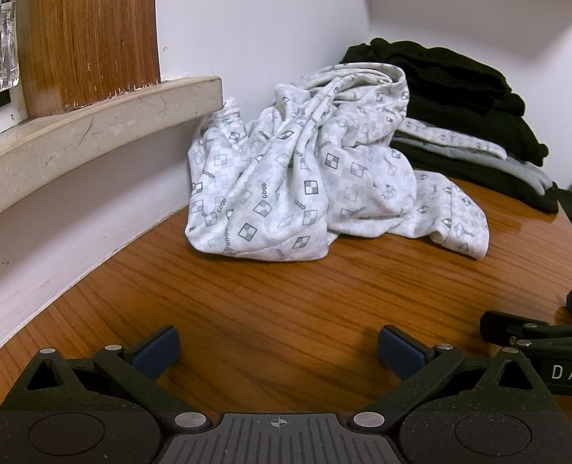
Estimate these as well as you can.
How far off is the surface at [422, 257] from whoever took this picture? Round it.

Approx. 0.20 m

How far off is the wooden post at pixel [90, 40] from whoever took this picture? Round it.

Approx. 0.14 m

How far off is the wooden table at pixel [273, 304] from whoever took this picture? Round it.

Approx. 0.17 m

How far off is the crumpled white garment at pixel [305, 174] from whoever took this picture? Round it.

Approx. 0.19 m

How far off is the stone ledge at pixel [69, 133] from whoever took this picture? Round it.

Approx. 0.14 m

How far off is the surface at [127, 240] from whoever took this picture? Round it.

Approx. 0.22 m

